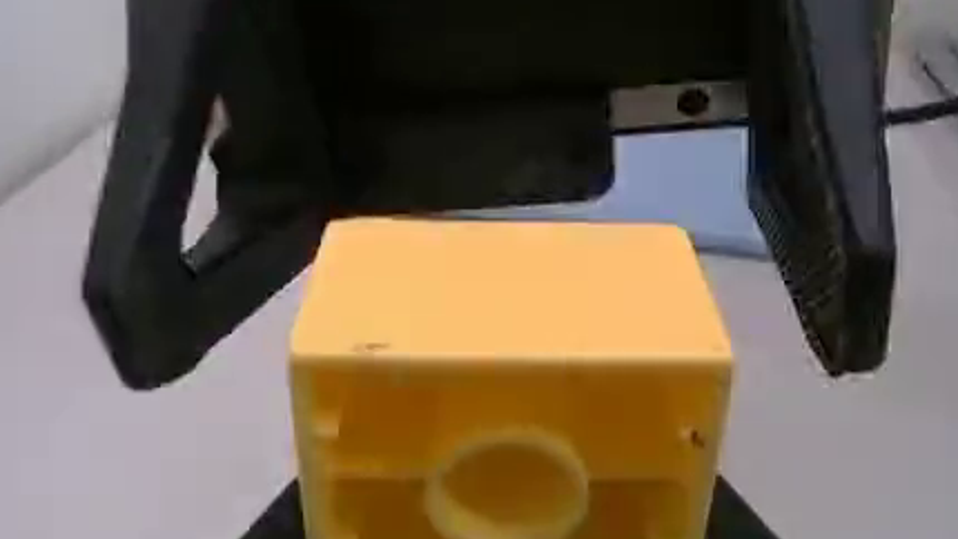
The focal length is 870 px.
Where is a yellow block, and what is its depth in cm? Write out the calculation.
Pixel: (509, 397)
Opposite edges: (297, 464), (718, 464)
Span in the image = 718 - 297 = 421 px
Real span ≈ 3.3 cm
Distance = focal length · real span / span in the image = 870 · 3.3 / 421 = 6.8 cm
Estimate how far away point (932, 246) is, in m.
0.571
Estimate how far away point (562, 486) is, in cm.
6.8
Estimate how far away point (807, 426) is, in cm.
41.9
